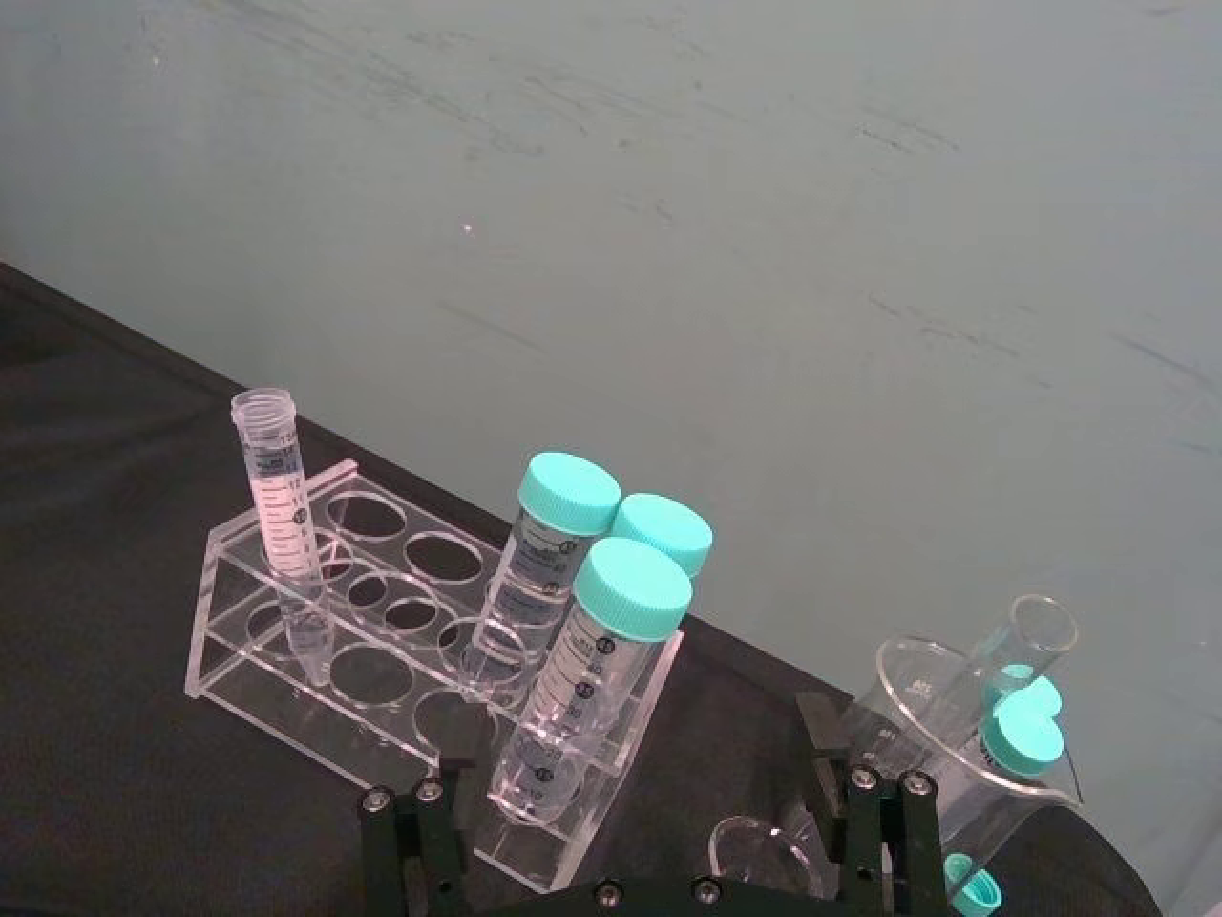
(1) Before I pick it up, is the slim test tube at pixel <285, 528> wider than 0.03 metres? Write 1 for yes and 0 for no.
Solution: 0
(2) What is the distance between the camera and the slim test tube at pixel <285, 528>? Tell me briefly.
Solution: The distance from the camera to the slim test tube at pixel <285, 528> is 0.242 metres.
